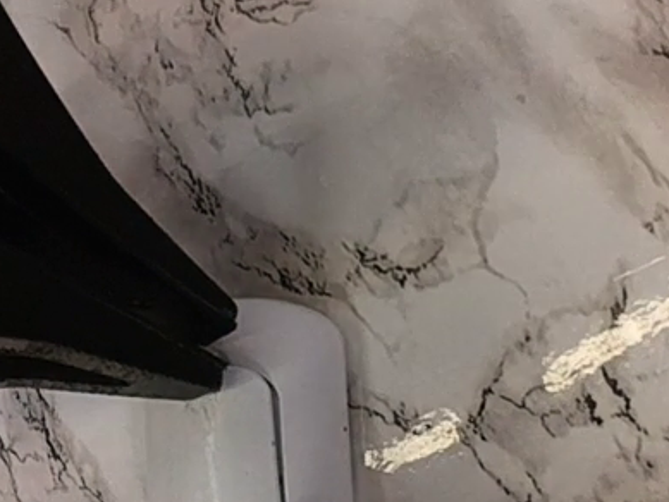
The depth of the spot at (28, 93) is 72 millimeters.
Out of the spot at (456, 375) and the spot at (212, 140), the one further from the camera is the spot at (212, 140).
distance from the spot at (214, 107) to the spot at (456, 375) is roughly 91 millimeters
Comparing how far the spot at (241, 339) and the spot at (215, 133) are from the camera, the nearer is the spot at (241, 339).
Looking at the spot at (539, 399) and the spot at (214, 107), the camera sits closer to the spot at (539, 399).
